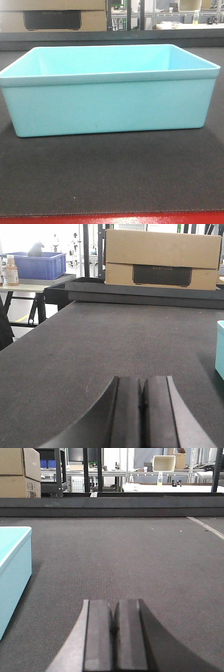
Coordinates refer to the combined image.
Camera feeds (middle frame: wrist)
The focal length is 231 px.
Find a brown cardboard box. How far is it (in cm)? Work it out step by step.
Position in the image: (162, 259)
Opposite edges: (105, 256), (219, 263)
Size in the image = sqrt((219 - 105)**2 + (263 - 256)**2) = 114 px
Actual size ~ 46.6 cm
Depth = focal length * actual size / size in the image = 231 * 46.6 / 114 = 94.4 cm
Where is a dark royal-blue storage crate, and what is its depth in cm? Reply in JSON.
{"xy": [38, 265], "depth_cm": 149.0}
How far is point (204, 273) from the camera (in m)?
0.960
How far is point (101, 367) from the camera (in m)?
0.466
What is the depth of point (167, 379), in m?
0.103
